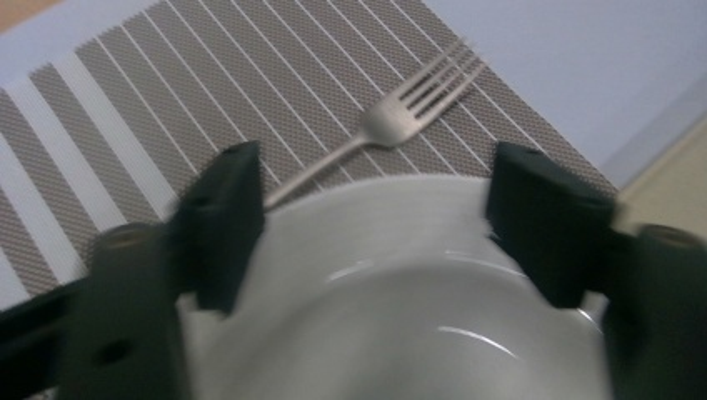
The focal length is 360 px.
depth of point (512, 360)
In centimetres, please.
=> I'd say 13.5 cm.
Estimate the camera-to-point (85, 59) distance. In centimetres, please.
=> Its depth is about 16.6 cm.
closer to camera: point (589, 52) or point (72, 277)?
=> Closer: point (72, 277)
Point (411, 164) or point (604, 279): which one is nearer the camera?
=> Point (604, 279) sits closer.
